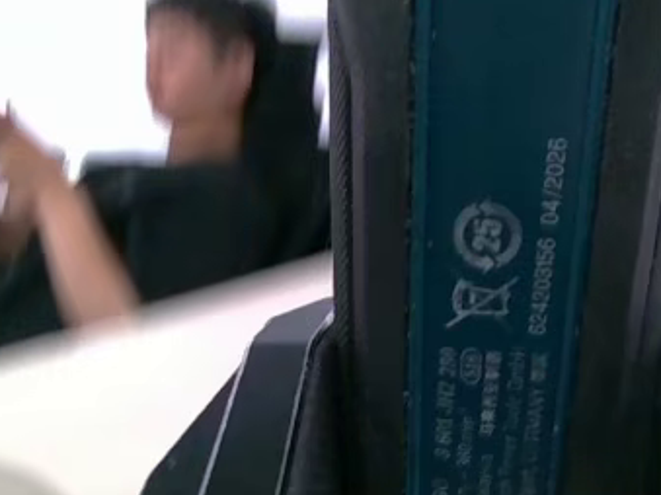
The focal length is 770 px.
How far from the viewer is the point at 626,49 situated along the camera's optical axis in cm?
5.9

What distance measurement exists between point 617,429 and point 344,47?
43mm

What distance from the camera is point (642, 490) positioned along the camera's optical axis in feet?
0.25

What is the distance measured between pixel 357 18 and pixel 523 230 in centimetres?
2.2

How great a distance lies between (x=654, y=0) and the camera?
58mm

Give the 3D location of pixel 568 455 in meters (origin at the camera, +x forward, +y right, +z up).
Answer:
(0.069, 0.022, -0.020)

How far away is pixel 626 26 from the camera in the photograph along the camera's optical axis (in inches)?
2.31

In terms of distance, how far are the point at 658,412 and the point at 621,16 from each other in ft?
0.12

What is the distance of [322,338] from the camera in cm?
7.5

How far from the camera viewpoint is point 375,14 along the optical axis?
6.3 cm

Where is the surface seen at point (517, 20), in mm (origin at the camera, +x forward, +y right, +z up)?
(60, 15, 18)

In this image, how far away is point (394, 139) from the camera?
6.4cm

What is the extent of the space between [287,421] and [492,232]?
2.3 cm

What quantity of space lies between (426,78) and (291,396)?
0.03 meters

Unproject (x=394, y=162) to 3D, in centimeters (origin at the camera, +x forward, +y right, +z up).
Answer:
(6.4, 0.5, 0.7)

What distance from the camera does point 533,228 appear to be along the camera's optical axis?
0.06m

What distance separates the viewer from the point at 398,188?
6.5 cm
